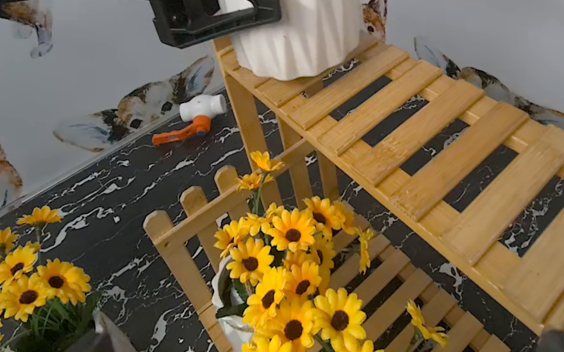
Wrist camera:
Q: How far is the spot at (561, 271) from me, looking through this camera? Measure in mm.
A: approx. 182 mm
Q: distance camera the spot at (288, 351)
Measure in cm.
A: approx. 27.5 cm
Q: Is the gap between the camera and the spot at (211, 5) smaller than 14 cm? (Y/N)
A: N
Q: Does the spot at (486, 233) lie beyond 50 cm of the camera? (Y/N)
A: N
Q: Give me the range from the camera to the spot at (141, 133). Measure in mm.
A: approx. 827 mm
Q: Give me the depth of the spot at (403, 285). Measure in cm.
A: approx. 47.3 cm
